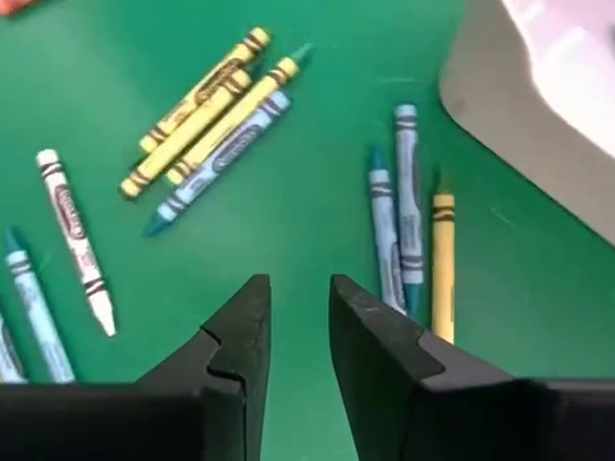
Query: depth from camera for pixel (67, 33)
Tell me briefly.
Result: Around 19.8 cm.
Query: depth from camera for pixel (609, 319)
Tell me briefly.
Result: Around 18.1 cm.
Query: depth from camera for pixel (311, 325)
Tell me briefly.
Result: Around 18.3 cm.
